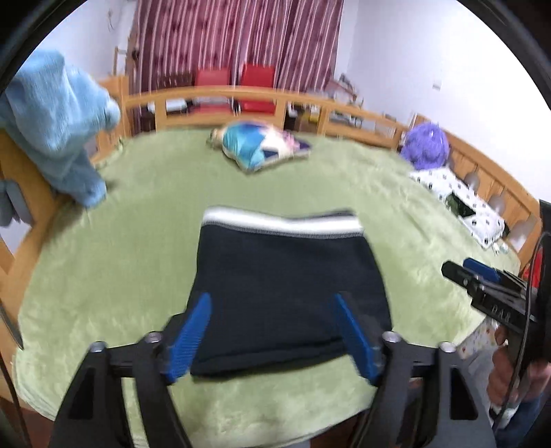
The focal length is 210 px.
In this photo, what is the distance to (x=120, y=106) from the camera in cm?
71.3

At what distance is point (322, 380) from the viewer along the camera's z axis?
0.833ft

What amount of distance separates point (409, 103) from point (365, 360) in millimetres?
2077

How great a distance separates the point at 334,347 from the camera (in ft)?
0.900

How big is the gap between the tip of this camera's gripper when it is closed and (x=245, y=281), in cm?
20.0

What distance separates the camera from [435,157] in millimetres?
1038

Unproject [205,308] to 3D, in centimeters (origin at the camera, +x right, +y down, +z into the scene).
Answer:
(-3.5, 3.6, 10.3)

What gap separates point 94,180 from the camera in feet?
1.498

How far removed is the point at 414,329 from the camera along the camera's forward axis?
327 mm

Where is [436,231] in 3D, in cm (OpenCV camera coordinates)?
(61.3, -3.0, 61.4)

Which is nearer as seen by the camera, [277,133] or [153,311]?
[153,311]

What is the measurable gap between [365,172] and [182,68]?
2.130m

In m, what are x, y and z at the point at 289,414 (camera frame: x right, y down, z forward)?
(0.023, 0.234, 0.212)

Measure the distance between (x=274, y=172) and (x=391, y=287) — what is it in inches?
20.69

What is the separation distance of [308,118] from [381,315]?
6.201ft

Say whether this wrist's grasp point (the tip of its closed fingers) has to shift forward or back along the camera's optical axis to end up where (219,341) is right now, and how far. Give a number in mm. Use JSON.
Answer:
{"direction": "forward", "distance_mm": 111}

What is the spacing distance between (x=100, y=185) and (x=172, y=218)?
0.307 meters

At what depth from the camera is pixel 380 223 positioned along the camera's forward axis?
1.919 feet

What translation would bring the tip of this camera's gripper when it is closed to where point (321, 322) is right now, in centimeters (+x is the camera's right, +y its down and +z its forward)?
(7.1, 8.5, 15.3)

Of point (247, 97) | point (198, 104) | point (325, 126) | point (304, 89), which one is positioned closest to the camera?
point (247, 97)

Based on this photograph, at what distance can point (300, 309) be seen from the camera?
29.5cm

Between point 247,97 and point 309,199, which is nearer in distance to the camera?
point 309,199

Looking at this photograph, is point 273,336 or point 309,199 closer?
point 273,336

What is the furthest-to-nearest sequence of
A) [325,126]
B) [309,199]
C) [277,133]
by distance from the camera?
[325,126], [277,133], [309,199]

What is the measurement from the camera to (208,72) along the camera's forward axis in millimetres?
1597

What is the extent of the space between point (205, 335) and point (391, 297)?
36.4 cm

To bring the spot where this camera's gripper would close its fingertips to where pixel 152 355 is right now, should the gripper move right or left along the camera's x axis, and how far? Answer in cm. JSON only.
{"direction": "left", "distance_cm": 4.5}
